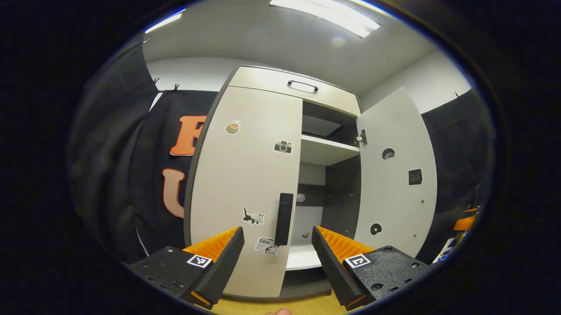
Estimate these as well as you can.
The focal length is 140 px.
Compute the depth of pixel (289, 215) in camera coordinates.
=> Roughly 275 millimetres.
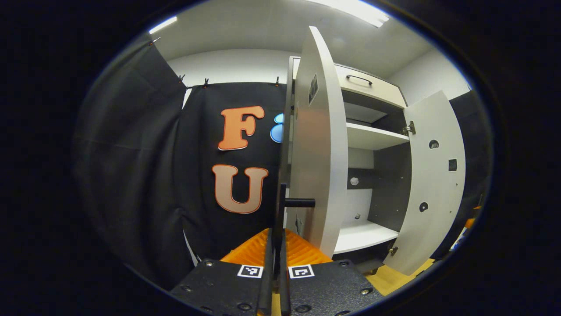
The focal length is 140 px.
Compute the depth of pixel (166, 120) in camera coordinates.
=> Roughly 560 millimetres.
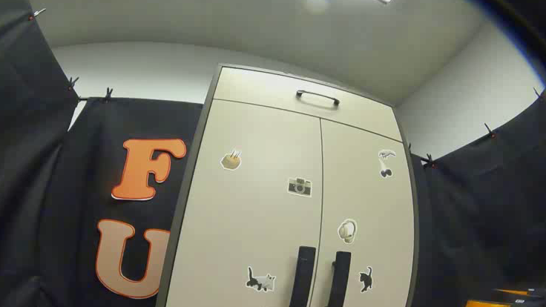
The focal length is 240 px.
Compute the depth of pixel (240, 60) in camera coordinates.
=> Roughly 2141 millimetres.
